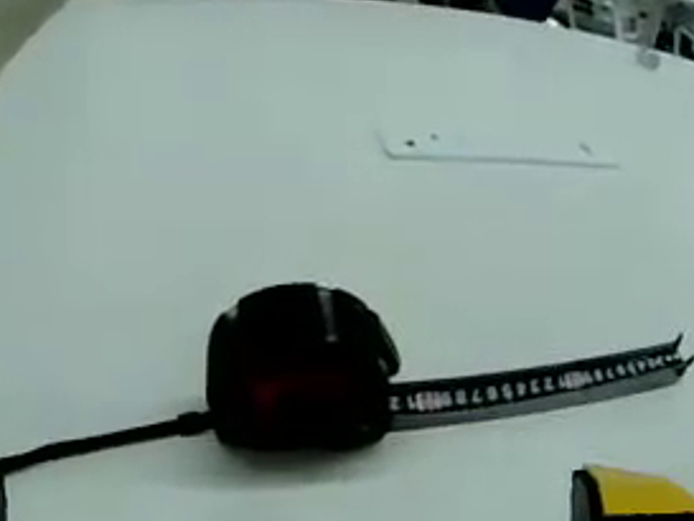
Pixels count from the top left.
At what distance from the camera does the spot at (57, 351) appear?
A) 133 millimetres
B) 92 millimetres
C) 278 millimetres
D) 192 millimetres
C
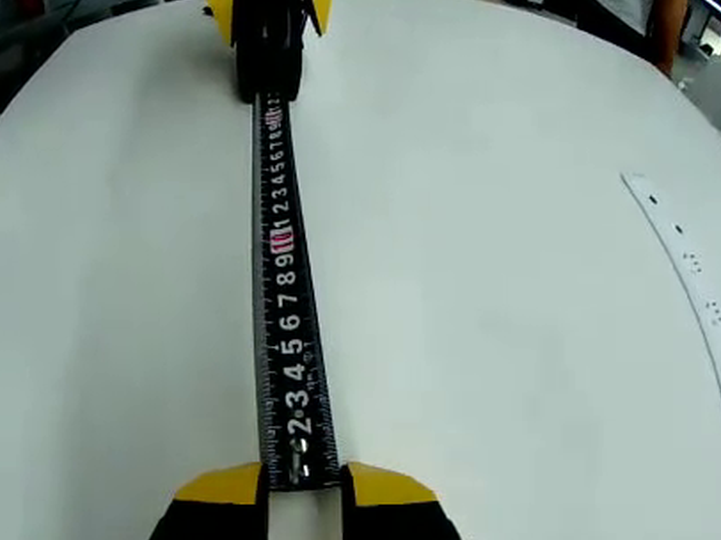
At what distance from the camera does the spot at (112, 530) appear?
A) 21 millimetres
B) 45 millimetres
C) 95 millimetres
C
